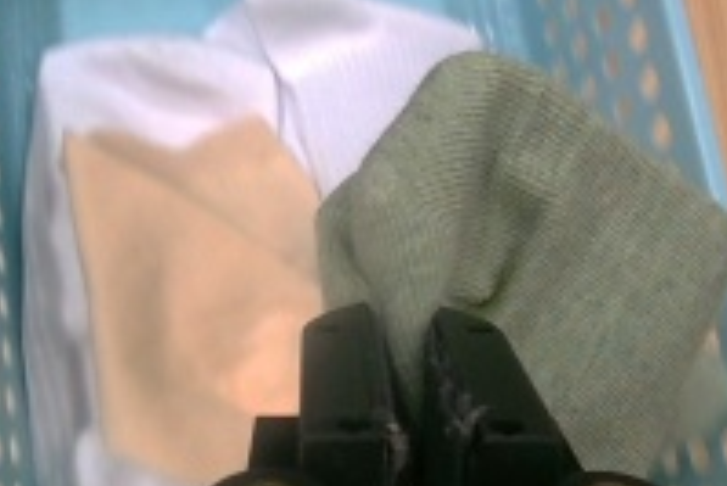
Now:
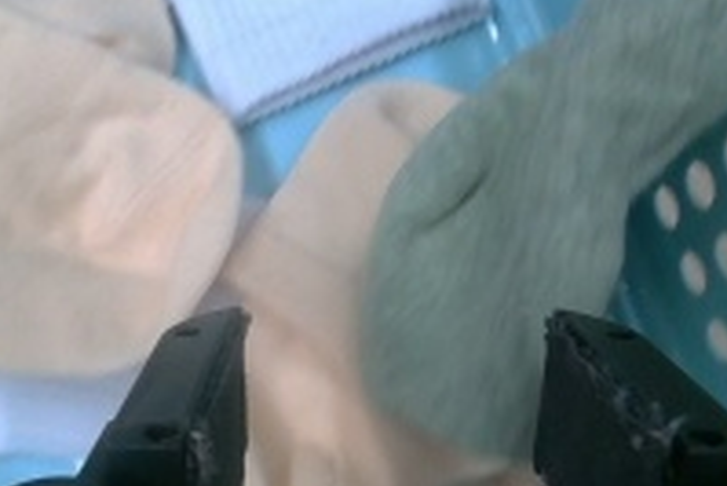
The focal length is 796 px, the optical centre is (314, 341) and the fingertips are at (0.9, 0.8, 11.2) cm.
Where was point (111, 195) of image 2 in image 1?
[268, 365]
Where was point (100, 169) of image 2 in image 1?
[264, 346]
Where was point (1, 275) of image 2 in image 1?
[187, 411]
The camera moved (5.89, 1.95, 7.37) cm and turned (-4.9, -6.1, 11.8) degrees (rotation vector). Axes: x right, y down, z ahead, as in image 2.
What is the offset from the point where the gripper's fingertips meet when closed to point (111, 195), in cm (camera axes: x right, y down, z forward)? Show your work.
Same point in image 1: (268, 365)
Lens distortion: small
With the camera's turn undone = (268, 365) rotated by (4.9, 6.1, -11.8) degrees = (351, 297)
Shift in x = 351 − 111 = 240 px
Pixels from centre = 351 − 314 = 37 px
Depth = (focal length × move right − pixels from centre × move ahead) ÷ shift = (796 × 5.89 − 37 × 7.37) ÷ 240 = (4688.44 − 272.69) ÷ 240 = 4415.75 ÷ 240 = 18.4 cm
Right of the camera = (x − centre x) × depth ÷ focal length = (111 − 314) × 18.4 ÷ 796 = -4.7 cm
Down from the camera = (y − centre y) × depth ÷ focal length = (195 − 341) × 18.4 ÷ 796 = -3.4 cm
Offset = (right, down, depth) − fingertips = (-4.7, -3.4, 18.4) − (0.9, 0.8, 11.2) = (-5.6, -4.2, 7.2) cm
Between the fingers? no
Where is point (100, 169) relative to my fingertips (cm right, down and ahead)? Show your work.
Same point in image 1: (264, 346)
Lens distortion: small
With the camera's turn undone = (264, 346) rotated by (4.9, 6.1, -11.8) degrees = (343, 280)
Shift in x = 343 − 100 = 243 px
Pixels from centre = 343 − 314 = 29 px
Depth = (focal length × move right − pixels from centre × move ahead) ÷ shift = (796 × 5.89 − 29 × 7.37) ÷ 243 = (4688.44 − 213.73) ÷ 243 = 4474.71 ÷ 243 = 18.4 cm
Right of the camera = (x − centre x) × depth ÷ focal length = (100 − 314) × 18.4 ÷ 796 = -4.9 cm
Down from the camera = (y − centre y) × depth ÷ focal length = (169 − 341) × 18.4 ÷ 796 = -4.0 cm
Offset = (right, down, depth) − fingertips = (-4.9, -4.0, 18.4) − (0.9, 0.8, 11.2) = (-5.8, -4.8, 7.2) cm
Between the fingers? no
